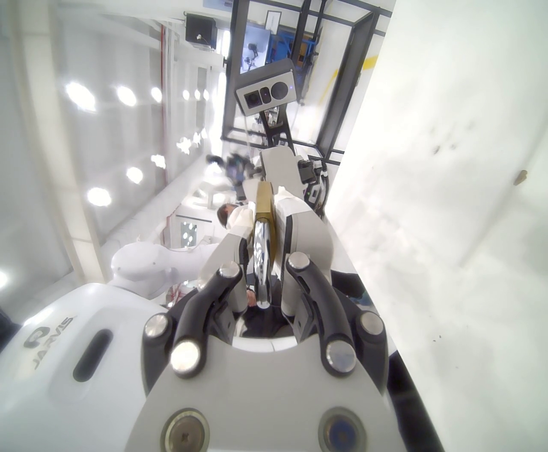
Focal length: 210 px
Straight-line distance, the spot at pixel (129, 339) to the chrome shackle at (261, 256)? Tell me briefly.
Around 0.31 meters.
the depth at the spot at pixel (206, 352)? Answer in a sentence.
The depth is 0.06 meters.
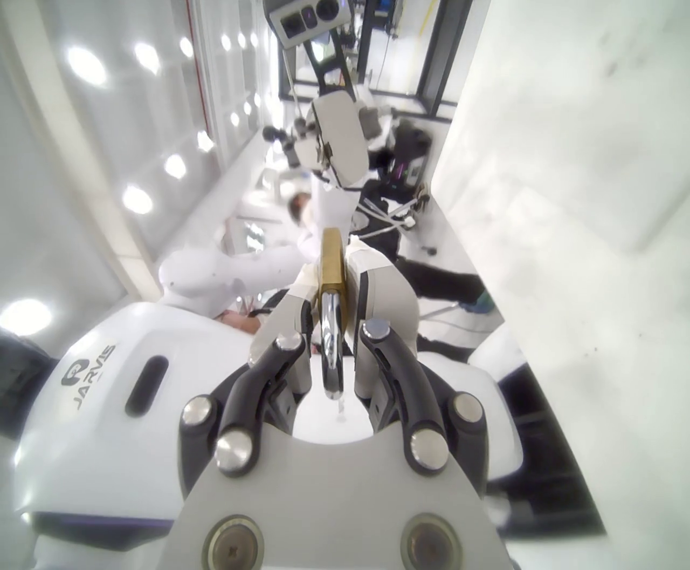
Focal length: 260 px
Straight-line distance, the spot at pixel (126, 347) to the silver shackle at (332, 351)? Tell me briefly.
Around 0.32 meters.
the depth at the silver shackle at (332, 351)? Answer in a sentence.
The depth is 0.09 meters.
